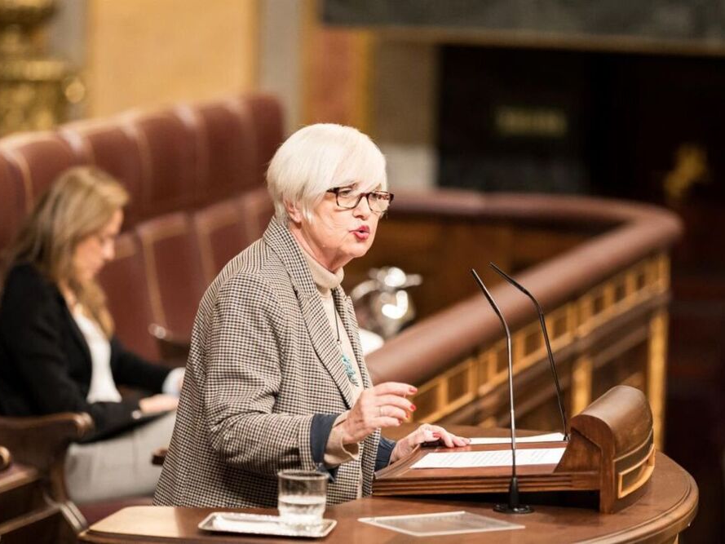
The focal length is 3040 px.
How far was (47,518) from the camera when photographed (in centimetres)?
761

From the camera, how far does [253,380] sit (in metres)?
4.42

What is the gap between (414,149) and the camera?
55.9 feet

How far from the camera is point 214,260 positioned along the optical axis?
39.1ft

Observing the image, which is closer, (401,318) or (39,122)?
(401,318)

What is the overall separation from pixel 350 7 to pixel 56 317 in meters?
8.18

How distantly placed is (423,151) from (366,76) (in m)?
0.67

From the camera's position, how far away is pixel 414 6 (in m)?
16.1

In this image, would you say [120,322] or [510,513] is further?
[120,322]

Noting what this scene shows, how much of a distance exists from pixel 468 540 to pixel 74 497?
3870mm

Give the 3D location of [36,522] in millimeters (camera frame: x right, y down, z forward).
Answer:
(-813, 624, 7582)

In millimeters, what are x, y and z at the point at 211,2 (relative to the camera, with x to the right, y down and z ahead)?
(-829, -1484, 16714)

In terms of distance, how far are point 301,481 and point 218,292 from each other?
1.67 feet

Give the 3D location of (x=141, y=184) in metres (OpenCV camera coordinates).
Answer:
(-0.79, -0.31, 10.84)

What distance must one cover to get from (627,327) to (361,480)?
729cm

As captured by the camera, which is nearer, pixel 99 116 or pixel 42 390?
pixel 42 390

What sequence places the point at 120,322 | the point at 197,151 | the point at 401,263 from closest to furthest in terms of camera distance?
1. the point at 120,322
2. the point at 197,151
3. the point at 401,263

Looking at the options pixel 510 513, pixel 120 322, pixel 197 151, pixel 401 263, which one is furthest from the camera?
pixel 401 263

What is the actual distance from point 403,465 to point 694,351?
13.2 metres

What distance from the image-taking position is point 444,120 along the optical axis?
1714 centimetres

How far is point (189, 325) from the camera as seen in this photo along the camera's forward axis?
11.3m

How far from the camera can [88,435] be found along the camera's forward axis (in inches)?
313

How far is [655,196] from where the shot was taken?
1817 cm
